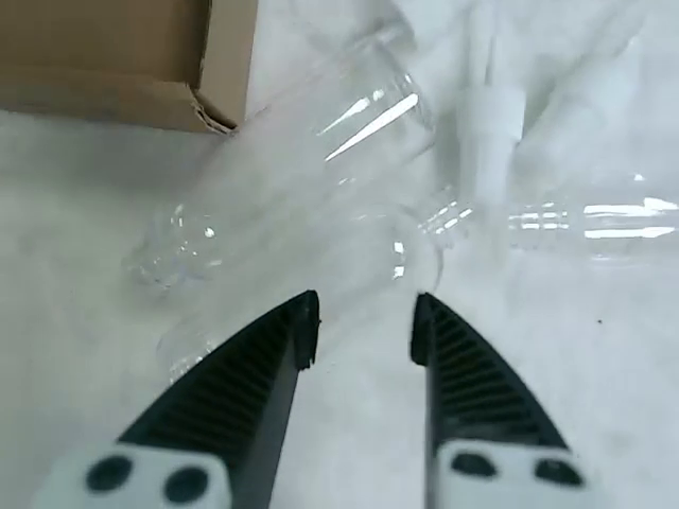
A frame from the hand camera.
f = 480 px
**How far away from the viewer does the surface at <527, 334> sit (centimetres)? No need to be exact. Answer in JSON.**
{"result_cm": 19}

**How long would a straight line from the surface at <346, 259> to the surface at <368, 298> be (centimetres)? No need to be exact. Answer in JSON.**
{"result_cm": 2}

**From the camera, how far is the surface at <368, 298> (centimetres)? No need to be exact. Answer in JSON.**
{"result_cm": 19}

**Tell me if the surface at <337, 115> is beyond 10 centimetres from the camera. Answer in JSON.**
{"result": true}

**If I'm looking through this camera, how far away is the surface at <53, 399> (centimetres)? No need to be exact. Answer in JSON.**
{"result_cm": 19}

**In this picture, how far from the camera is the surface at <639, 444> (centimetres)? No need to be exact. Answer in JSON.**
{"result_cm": 19}

